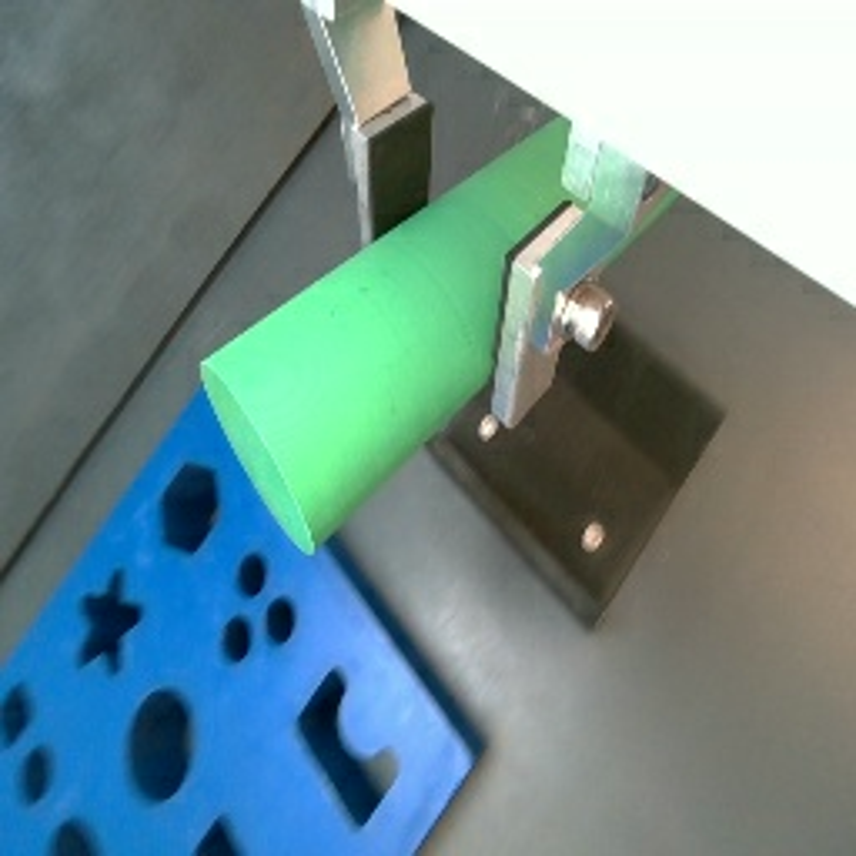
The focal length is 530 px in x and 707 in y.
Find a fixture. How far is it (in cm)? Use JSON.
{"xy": [603, 473], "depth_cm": 29.4}
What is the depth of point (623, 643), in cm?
27.8
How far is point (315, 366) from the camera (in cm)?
11.4
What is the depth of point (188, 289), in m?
0.398
